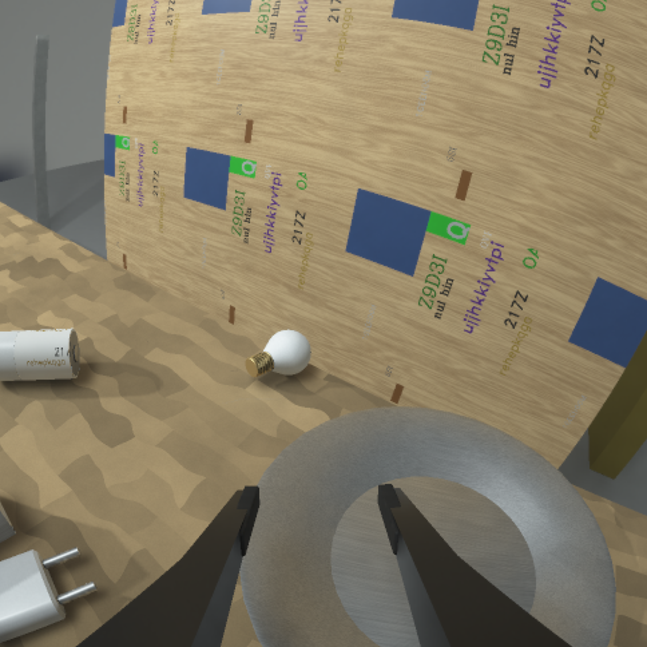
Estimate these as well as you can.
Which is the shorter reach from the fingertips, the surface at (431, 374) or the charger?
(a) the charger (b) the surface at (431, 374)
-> a
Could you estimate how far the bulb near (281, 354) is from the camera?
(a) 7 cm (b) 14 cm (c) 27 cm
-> c
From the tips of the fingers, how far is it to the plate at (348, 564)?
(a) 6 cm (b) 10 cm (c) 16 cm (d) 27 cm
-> a
